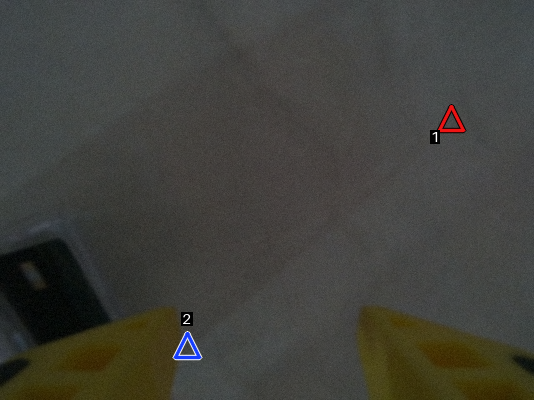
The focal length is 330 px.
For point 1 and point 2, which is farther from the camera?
point 1
